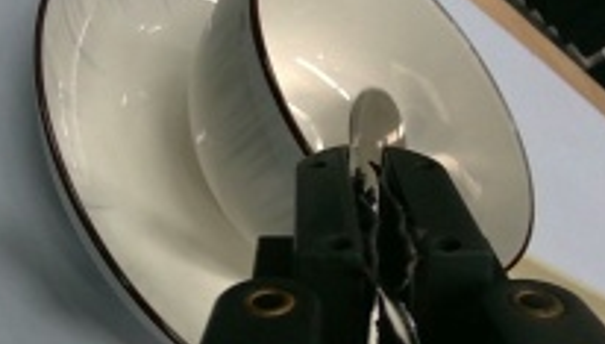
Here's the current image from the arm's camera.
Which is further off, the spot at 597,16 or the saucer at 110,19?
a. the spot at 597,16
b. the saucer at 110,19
a
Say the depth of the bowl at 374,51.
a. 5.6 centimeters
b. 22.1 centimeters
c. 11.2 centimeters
b
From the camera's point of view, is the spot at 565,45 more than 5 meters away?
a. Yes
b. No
b
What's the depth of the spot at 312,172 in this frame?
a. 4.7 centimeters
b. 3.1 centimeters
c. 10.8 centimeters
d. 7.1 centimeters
c
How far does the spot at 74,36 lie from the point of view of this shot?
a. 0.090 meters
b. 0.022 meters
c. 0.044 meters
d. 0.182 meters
d
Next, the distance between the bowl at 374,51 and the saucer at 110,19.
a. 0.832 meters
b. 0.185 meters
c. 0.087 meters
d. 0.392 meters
c
